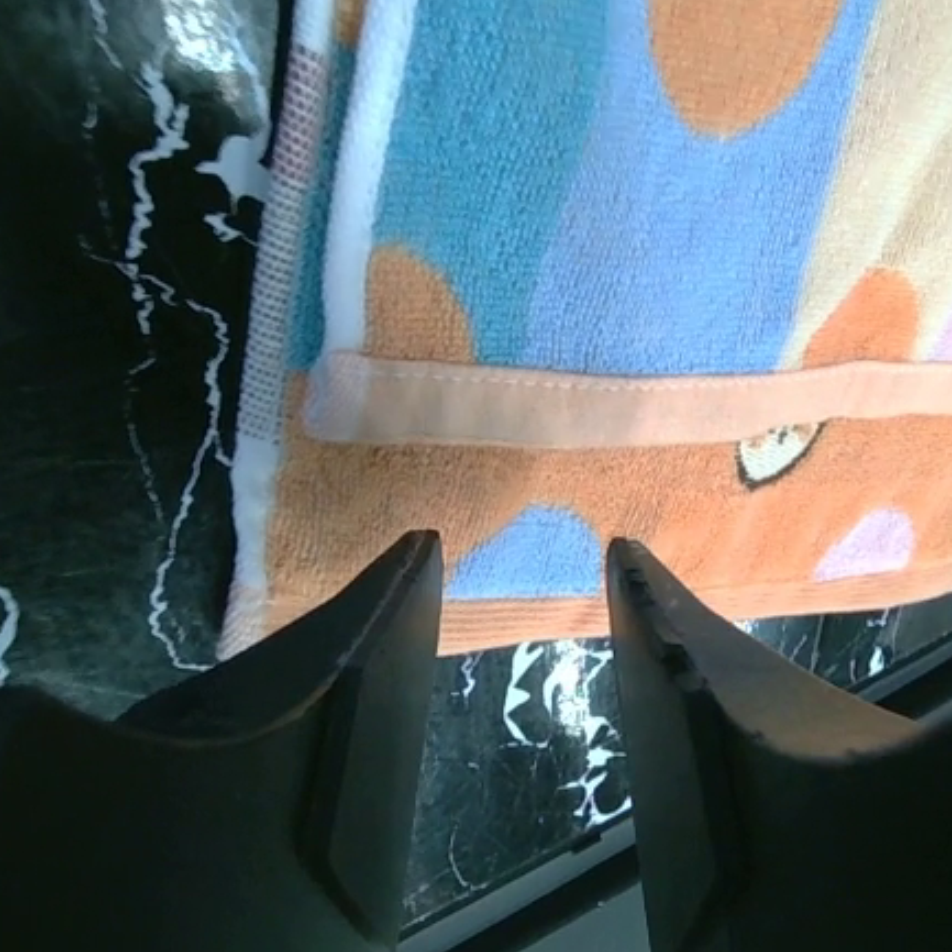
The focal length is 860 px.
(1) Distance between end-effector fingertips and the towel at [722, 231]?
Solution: Something like 7.3 centimetres.
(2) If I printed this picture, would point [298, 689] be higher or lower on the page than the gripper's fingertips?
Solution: Point [298, 689] is lower in the picture.
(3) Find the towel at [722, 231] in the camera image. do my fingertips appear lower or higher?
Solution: In the camera image, the fingertips appear lower than the towel at [722, 231].
